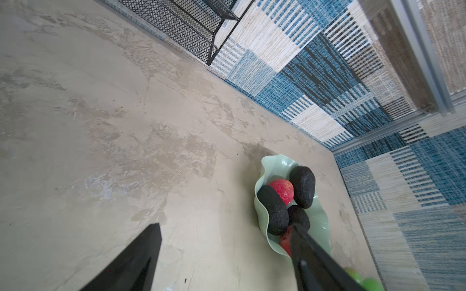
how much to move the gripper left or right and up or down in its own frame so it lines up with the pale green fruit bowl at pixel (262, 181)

0.079 m to the right, 0.129 m down

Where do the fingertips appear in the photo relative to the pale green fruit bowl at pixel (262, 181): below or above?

below

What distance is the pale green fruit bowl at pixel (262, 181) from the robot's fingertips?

0.251 m

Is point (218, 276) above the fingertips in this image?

no

